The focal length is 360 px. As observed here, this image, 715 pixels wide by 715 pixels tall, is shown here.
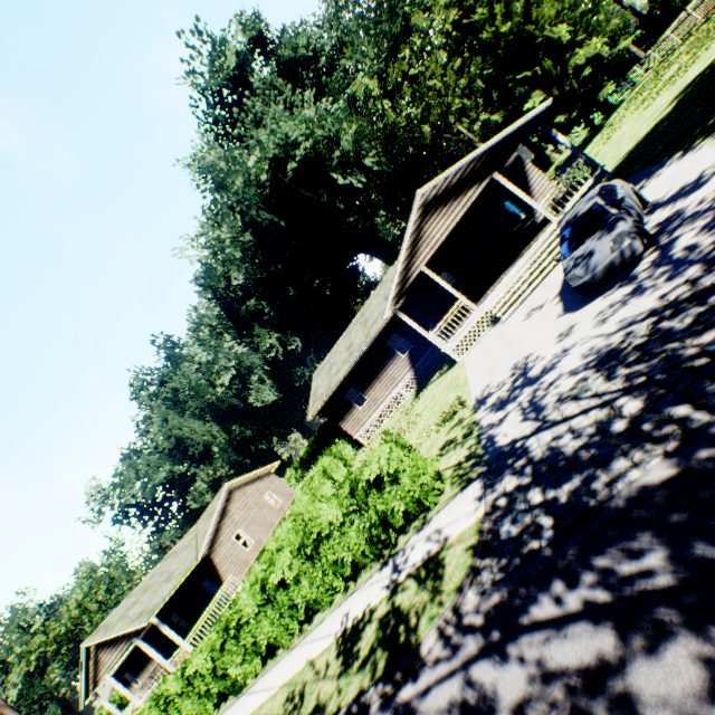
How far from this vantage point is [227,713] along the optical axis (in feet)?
40.1

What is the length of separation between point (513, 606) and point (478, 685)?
106 cm

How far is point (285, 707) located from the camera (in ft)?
28.7

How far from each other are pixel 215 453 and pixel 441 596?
60.5 metres

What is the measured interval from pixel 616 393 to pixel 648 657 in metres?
3.96

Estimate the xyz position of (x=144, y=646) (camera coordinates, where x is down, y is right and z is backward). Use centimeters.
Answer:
(1717, -1265, -2125)

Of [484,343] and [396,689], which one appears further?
[484,343]

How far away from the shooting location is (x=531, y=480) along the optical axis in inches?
257

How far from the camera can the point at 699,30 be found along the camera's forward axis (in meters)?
23.2

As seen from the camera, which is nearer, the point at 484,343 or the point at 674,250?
the point at 674,250

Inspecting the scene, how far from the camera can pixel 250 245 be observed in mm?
36312

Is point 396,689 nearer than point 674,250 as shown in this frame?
Yes

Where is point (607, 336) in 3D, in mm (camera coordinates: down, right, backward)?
(-449, 5424, -7766)

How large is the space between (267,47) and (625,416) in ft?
163

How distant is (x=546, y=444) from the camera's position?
271 inches

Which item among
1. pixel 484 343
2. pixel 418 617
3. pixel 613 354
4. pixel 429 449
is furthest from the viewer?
pixel 484 343

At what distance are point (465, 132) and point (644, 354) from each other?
36.1m

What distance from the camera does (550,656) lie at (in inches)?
162

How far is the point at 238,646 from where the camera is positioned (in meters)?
12.7

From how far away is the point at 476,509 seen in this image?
738cm

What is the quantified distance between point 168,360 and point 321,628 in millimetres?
73705

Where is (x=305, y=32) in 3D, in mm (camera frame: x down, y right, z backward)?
(-35093, -5617, -38656)

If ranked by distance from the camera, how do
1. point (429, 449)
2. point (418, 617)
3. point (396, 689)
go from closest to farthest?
point (396, 689)
point (418, 617)
point (429, 449)
